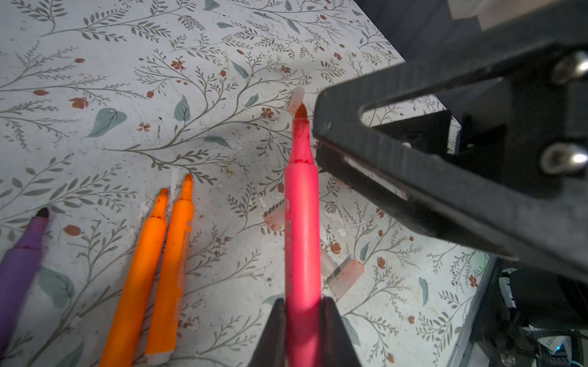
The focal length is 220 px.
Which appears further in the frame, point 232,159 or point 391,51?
point 391,51

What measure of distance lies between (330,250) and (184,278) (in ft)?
0.423

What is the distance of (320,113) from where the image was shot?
7.2 cm

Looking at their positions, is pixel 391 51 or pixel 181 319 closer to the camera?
pixel 181 319

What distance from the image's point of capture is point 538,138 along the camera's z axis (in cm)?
5.7

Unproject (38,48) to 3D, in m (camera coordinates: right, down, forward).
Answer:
(-0.220, -0.109, 0.202)

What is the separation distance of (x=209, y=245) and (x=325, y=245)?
0.352 ft

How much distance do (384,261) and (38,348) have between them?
266 millimetres

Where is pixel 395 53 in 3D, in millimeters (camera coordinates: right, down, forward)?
(229, -274, 492)

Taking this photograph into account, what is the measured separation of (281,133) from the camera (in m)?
0.265

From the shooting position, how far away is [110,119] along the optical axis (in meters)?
0.198

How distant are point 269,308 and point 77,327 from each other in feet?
0.387

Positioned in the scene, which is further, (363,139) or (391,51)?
(391,51)

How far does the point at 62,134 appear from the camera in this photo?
180mm

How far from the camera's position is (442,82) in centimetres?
6.2

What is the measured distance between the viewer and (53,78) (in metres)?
0.195

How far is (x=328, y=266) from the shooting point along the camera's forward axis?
0.669 ft
